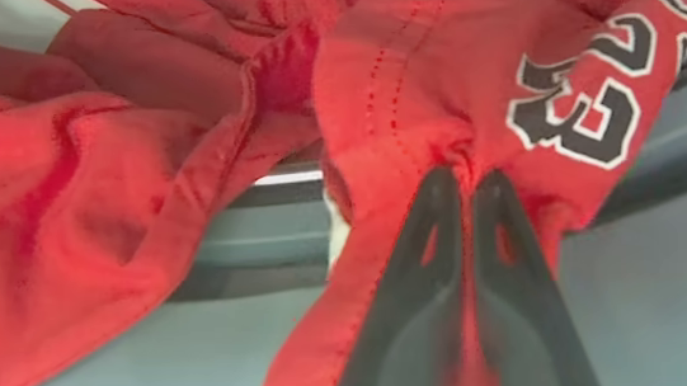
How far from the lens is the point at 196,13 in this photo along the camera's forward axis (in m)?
0.28

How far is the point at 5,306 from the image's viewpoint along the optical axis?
149 millimetres

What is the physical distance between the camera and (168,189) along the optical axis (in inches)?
6.21

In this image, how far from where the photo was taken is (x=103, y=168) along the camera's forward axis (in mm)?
159

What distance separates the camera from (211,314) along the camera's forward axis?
0.501 ft

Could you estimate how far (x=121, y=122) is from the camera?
0.16 metres

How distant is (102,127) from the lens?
0.16 meters

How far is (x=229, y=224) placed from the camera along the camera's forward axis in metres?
0.16
